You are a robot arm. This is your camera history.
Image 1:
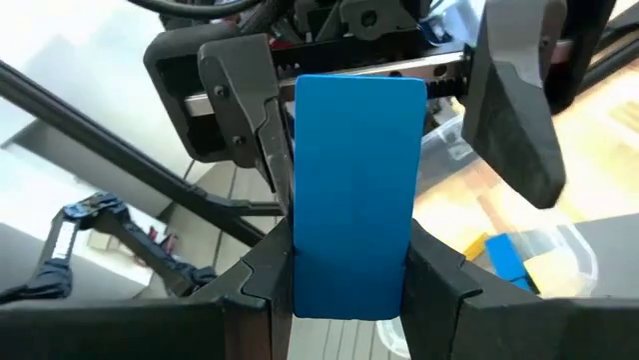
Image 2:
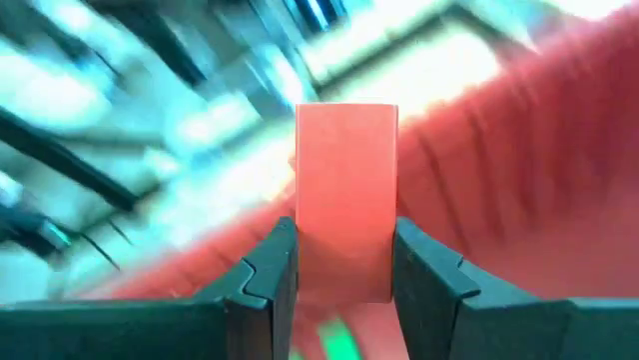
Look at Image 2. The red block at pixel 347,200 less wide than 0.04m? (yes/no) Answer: yes
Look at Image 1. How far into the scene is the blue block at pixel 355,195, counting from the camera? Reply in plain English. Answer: Looks like 0.081m.
